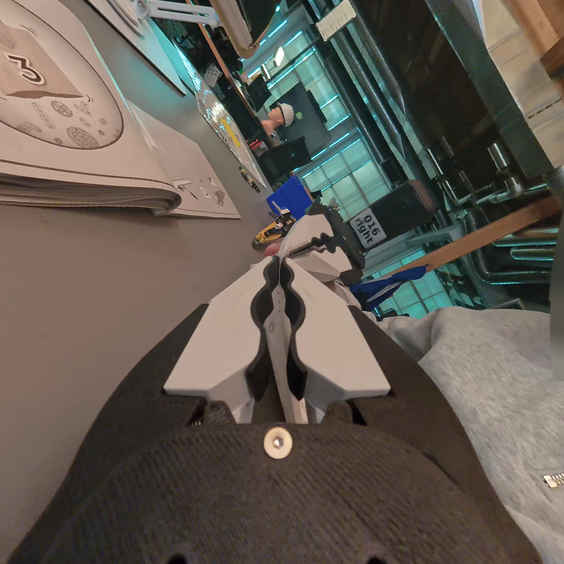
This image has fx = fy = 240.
Prompt: Depth to pixel <559, 25>, please. Measure in mm.
Response: Roughly 2200 millimeters.

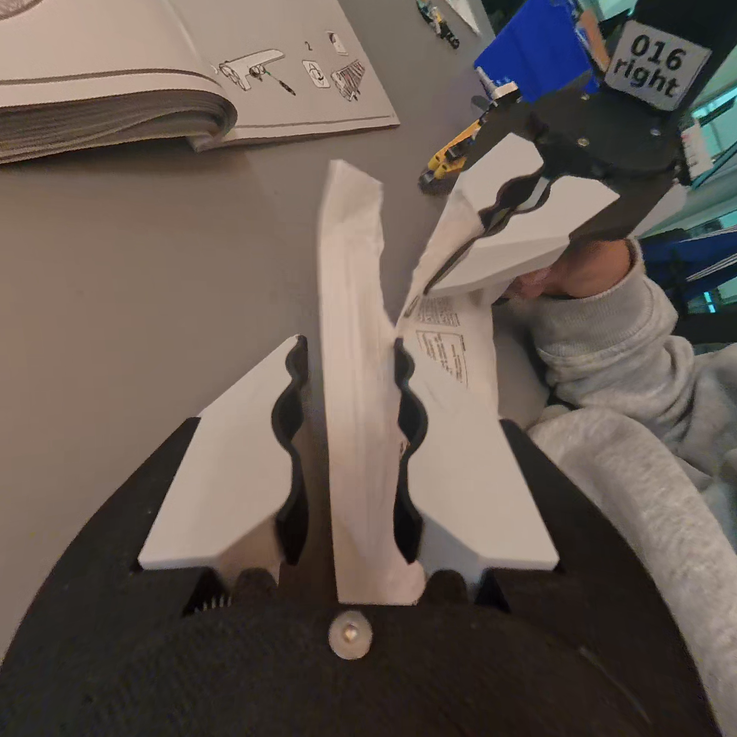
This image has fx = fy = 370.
Prompt: Depth to pixel <455, 90>, please. Measure in mm.
Response: Roughly 416 millimeters.

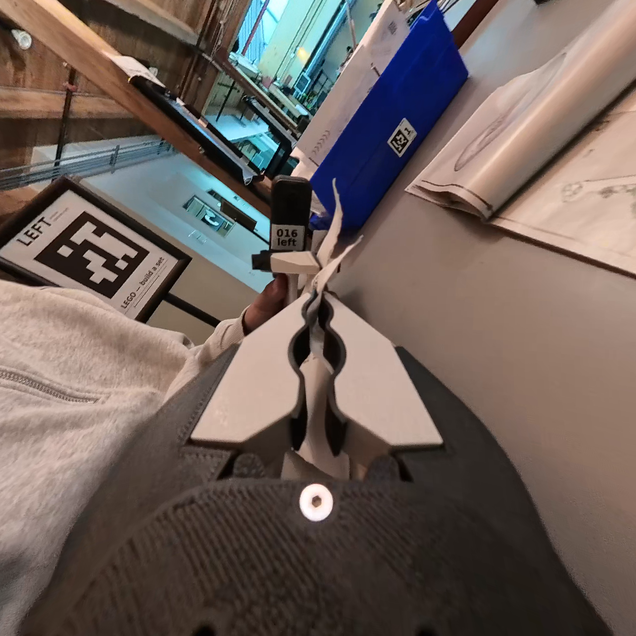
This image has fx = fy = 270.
Prompt: Depth to pixel <102, 55>, please. Measure in mm.
Response: Roughly 1396 millimeters.

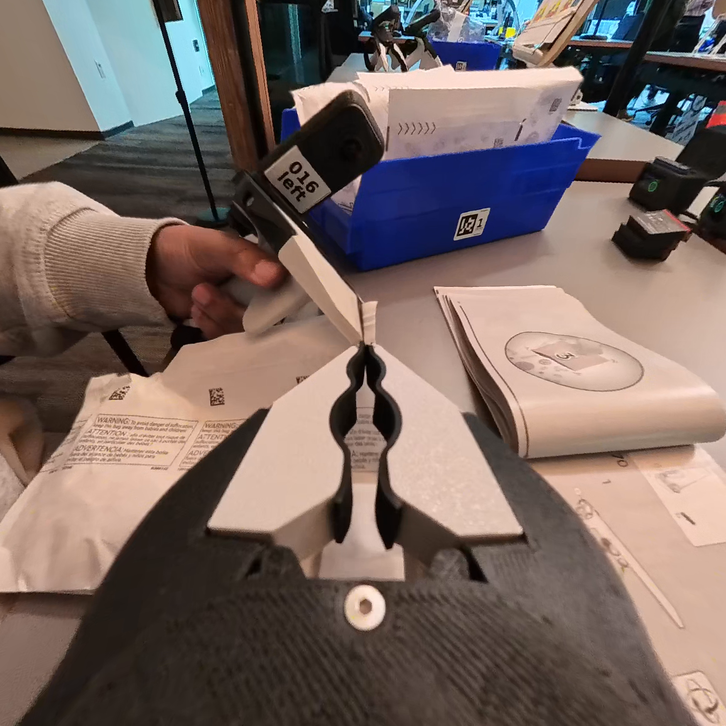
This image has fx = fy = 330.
Prompt: Depth to pixel <308, 45>, please. Measure in mm.
Response: Roughly 2006 millimeters.

